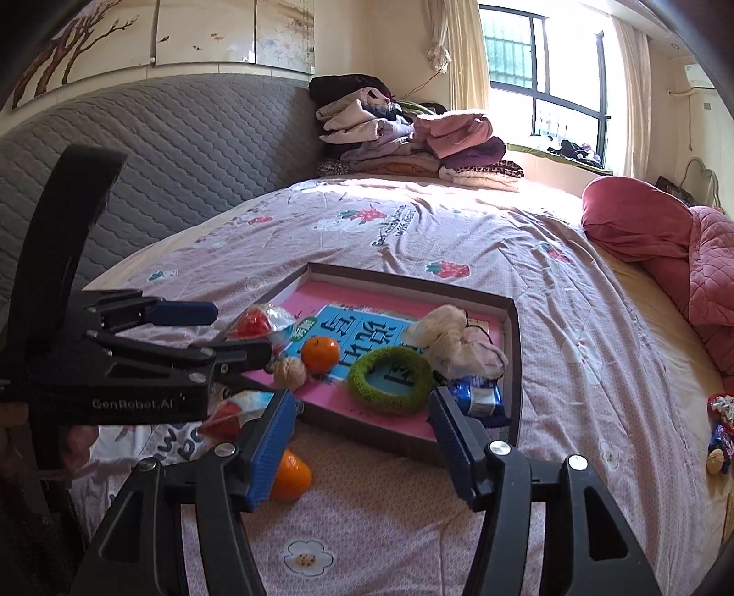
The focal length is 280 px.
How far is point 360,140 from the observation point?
111.2cm

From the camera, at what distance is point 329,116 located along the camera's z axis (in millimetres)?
1153

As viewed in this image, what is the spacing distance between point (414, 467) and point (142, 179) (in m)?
0.92

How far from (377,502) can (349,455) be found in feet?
0.15

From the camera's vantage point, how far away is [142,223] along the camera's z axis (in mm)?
579

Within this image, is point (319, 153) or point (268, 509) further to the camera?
point (319, 153)

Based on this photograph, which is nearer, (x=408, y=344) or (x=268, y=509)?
(x=268, y=509)

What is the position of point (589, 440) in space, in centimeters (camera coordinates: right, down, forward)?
(20.6, 10.9, 17.9)

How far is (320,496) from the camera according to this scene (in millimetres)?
174

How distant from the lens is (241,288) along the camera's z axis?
1.338 feet

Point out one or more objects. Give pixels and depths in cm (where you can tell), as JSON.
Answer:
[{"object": "green ring", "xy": [390, 379]}, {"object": "walnut", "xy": [290, 372], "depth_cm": 24.0}, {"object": "white scrunchie", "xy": [453, 342], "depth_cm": 21.8}, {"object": "tangerine", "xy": [320, 354], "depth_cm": 25.7}, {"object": "shallow pink-bottomed box tray", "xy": [513, 330], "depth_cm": 29.2}, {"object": "blue packet", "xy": [477, 400], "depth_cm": 20.2}]

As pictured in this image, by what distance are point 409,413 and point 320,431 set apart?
0.08m

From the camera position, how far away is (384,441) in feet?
0.65

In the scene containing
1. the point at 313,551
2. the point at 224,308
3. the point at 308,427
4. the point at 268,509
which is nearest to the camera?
the point at 313,551

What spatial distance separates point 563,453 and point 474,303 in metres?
0.22

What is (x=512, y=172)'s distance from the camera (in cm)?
99.0

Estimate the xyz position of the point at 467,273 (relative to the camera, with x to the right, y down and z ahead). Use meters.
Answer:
(0.169, -0.079, 0.437)

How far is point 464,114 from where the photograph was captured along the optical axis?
90.8cm
